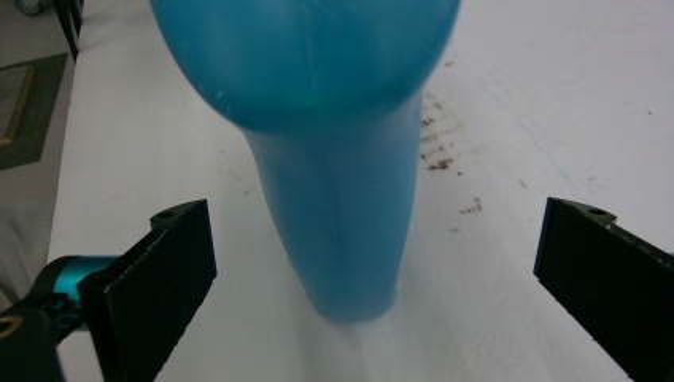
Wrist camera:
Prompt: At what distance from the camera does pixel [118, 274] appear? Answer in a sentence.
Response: Its depth is about 62 mm.

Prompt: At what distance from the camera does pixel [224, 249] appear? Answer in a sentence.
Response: Its depth is about 193 mm.

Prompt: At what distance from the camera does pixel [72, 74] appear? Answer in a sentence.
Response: Its depth is about 1529 mm.

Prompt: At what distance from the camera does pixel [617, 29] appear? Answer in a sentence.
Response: Its depth is about 268 mm.

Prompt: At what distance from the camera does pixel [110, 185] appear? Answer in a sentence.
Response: Its depth is about 226 mm.

